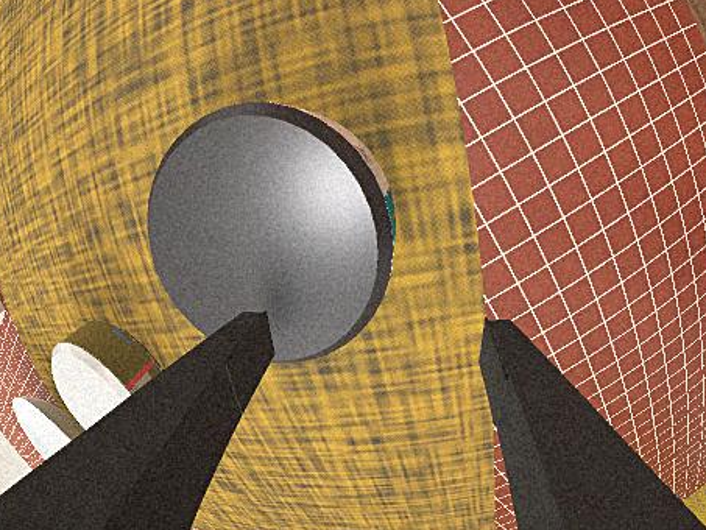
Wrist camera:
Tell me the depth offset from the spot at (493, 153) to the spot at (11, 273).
67 mm
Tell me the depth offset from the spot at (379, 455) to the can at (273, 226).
-76 mm
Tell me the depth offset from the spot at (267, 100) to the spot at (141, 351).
46 mm
